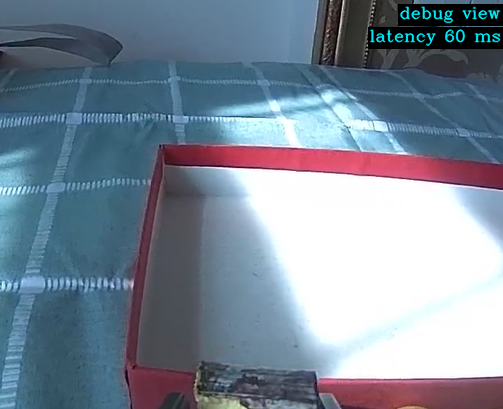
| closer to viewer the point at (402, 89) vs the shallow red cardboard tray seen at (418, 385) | the shallow red cardboard tray seen at (418, 385) |
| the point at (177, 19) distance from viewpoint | 70.0 cm |
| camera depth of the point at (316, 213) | 34.1 cm |
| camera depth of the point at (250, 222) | 33.0 cm |
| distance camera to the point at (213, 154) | 35.0 cm |
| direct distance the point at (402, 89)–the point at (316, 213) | 33.1 cm |
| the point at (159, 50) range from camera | 71.5 cm |
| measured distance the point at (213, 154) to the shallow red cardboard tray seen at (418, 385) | 20.3 cm |
